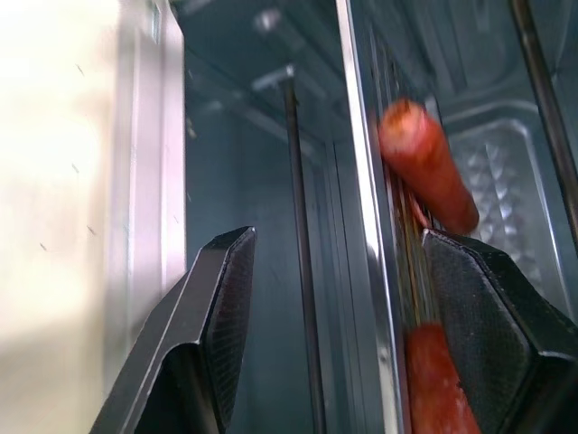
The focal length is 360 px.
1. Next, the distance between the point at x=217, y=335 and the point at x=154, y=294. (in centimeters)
3.7 centimeters
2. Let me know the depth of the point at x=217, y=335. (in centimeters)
6.5 centimeters
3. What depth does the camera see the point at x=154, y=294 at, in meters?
0.094 meters
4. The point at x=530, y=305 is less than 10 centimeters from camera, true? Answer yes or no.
yes
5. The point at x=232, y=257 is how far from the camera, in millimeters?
78 millimeters
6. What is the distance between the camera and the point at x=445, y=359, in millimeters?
88 millimeters
